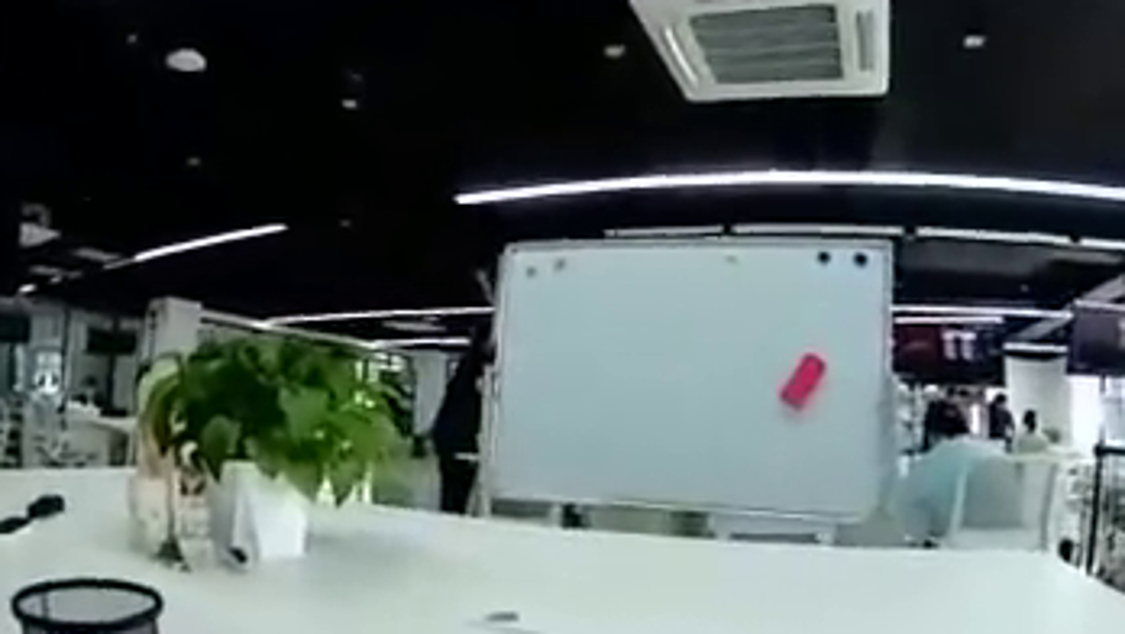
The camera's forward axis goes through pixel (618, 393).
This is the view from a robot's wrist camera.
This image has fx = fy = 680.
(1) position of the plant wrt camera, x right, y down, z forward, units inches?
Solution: (-17.8, 0.2, 28.7)
